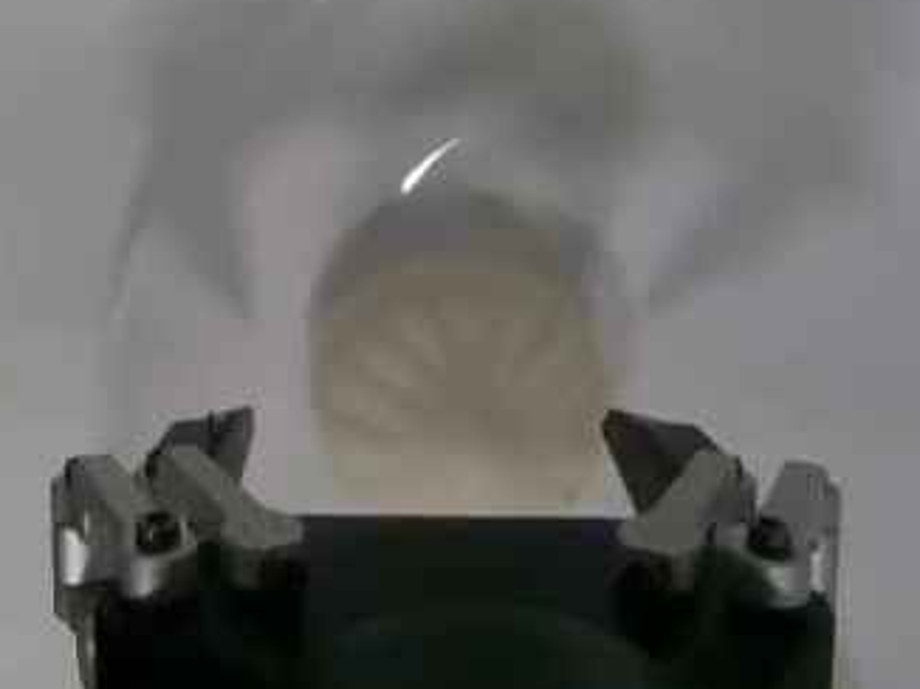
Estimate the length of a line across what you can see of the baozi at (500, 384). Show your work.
Physical span: about 8.1 cm
Edge pixels: (314, 384), (608, 384)
Span in pixels = 608 - 314 = 294 px
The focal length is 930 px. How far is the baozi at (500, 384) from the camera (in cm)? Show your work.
Distance from the camera = focal length * physical span / span in pixels = 930 * 8.1 / 294 = 25.6 cm
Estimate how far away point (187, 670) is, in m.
0.13
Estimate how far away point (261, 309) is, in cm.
25.4
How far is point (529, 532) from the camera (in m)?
0.17
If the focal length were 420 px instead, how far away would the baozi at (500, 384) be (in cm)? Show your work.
Distance from the camera = focal length * physical span / span in pixels = 420 * 8.1 / 294 = 11.6 cm
